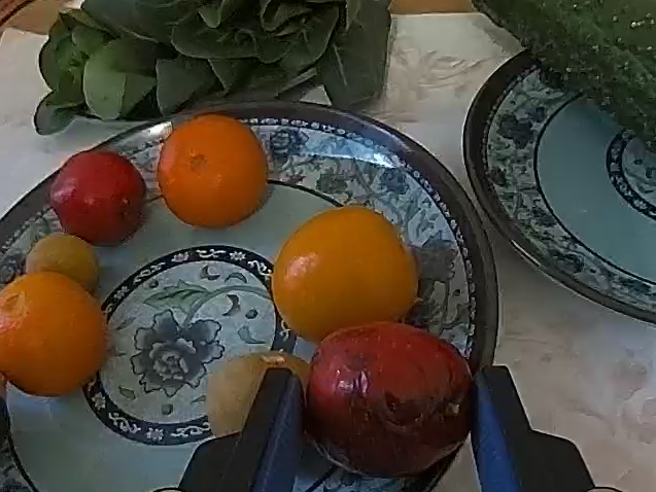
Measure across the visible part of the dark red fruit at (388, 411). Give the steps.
Physical span ≈ 2.9 cm
Edge pixels: (388, 322), (388, 476)
Apparent span = 476 − 322 = 154 px
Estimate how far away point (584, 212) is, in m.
0.184
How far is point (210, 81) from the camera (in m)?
0.231
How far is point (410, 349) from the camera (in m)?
0.115
